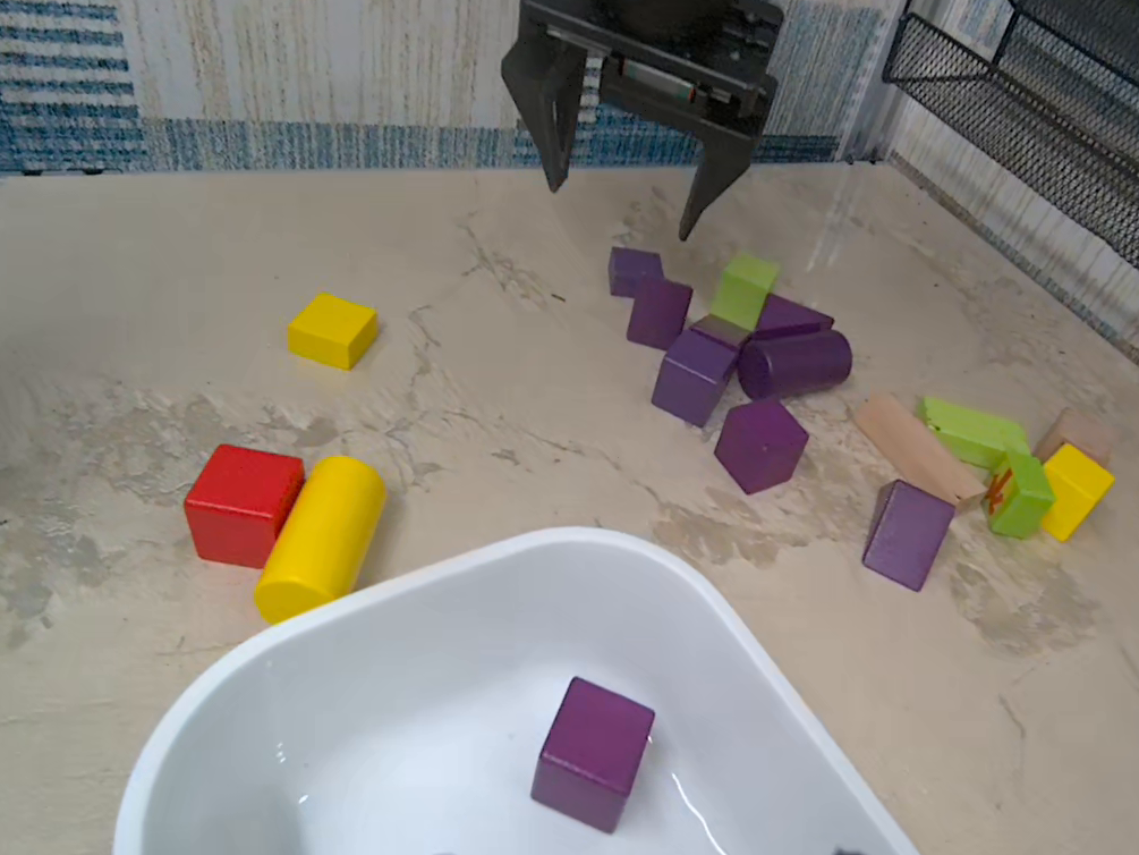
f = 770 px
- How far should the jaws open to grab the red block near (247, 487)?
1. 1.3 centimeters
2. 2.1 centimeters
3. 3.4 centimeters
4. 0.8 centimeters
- 3
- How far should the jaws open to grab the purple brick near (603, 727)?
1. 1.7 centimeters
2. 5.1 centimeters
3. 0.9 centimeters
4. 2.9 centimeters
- 4
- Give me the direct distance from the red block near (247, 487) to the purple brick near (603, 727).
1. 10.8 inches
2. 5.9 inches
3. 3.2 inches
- 2
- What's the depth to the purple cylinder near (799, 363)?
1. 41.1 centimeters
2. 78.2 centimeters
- 1
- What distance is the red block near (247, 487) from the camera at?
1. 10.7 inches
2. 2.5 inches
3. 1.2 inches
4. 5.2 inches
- 1
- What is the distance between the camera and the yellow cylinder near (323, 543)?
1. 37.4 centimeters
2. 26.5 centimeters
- 2
